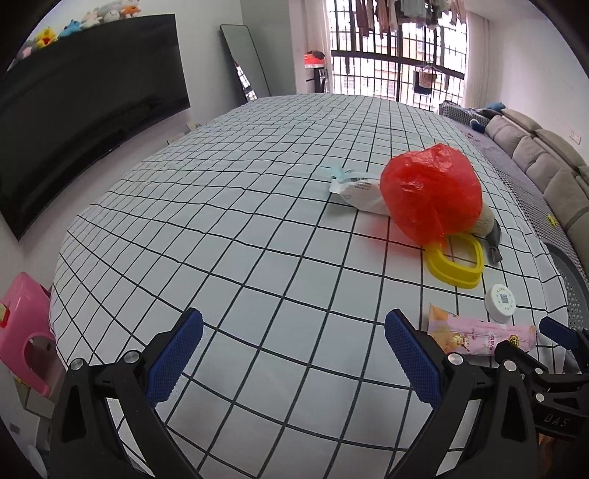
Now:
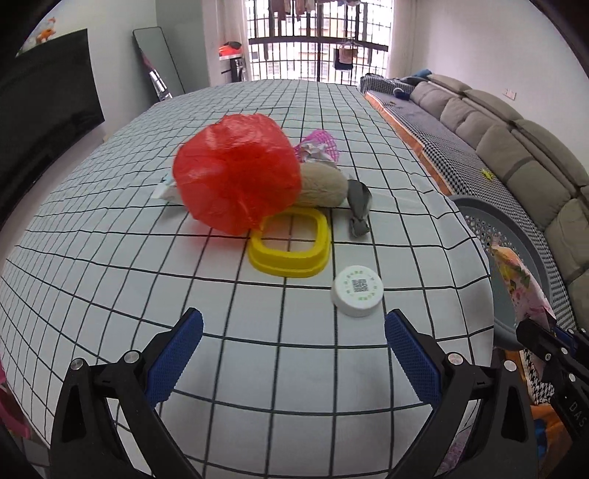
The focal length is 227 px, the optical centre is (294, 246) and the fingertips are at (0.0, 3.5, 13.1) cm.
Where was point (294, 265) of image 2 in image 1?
[465, 277]
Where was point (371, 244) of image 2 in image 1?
[501, 270]
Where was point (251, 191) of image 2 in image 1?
[444, 212]
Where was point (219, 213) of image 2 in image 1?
[417, 224]
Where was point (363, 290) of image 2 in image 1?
[506, 303]
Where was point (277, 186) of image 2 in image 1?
[463, 213]
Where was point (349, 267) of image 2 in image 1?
[496, 285]
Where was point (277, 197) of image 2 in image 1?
[460, 221]
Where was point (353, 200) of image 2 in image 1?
[494, 234]
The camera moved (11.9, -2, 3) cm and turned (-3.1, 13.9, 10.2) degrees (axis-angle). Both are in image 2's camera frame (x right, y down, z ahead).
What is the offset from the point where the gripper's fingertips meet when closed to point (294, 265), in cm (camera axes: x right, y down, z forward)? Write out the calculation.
In image 1: (465, 277)
Lens distortion: too large to triangulate
Depth ≈ 17.3 cm
Right of the camera = (x - centre x) · depth / focal length = (294 - 294) · 17.3 / 227 = 0.0 cm
Down from the camera = (y - centre y) · depth / focal length = (265 - 246) · 17.3 / 227 = 1.4 cm
From the fingertips = (right, down, depth) - fingertips = (0.0, 1.4, 17.3) - (0.0, 3.5, 13.1) = (0.0, -2.1, 4.2) cm
Would the fingertips close on that exact spot? no
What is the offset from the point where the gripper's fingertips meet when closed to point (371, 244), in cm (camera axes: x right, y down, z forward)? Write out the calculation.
In image 1: (501, 270)
Lens distortion: too large to triangulate
Depth ≈ 20.0 cm
Right of the camera ≈ 7.1 cm
Down from the camera ≈ -0.2 cm
From the fingertips = (right, down, depth) - fingertips = (7.1, -0.2, 20.0) - (0.0, 3.5, 13.1) = (7.1, -3.7, 6.9) cm
Would the fingertips close on that exact spot? no
